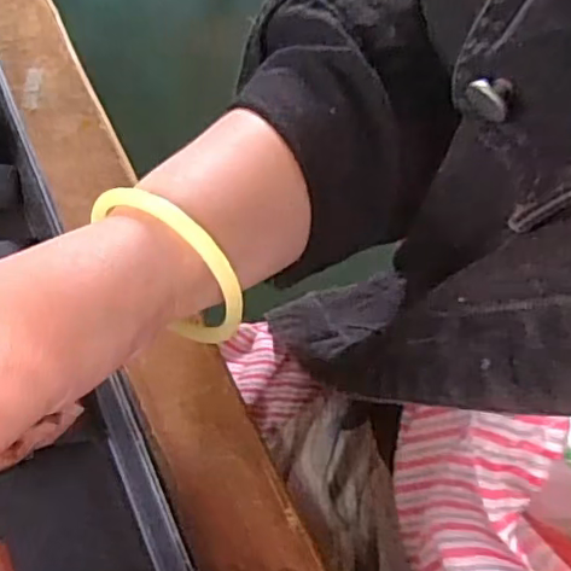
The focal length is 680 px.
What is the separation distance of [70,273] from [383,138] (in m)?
0.15

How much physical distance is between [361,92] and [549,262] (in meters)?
0.11

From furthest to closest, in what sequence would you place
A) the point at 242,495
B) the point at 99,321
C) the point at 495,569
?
the point at 242,495 → the point at 495,569 → the point at 99,321

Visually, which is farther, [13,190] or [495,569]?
[13,190]

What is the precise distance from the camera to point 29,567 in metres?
0.27

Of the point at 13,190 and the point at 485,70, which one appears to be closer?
the point at 485,70

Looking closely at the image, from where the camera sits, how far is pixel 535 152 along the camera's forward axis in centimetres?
25.6

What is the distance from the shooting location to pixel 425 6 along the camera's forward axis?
30.6 centimetres

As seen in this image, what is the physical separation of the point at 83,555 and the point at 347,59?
240 mm

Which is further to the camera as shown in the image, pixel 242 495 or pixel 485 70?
pixel 242 495

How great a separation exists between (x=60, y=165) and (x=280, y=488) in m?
0.22

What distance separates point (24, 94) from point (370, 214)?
236 mm

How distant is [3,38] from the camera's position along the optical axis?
422 mm

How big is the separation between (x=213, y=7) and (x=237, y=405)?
4.833 feet

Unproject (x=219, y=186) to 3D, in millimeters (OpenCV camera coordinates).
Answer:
(-26, -35, 247)

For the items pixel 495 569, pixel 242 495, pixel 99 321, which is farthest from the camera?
pixel 242 495

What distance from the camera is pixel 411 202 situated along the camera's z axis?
0.32 metres

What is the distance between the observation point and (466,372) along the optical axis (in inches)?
10.24

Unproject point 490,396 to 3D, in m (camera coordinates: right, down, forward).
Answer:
(0.066, 0.039, 0.252)

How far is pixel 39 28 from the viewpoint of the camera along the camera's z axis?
1.408ft

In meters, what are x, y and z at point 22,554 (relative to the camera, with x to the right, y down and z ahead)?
(-0.115, 0.118, 0.276)

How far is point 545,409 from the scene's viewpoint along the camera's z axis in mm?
236

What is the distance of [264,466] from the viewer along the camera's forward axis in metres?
0.33
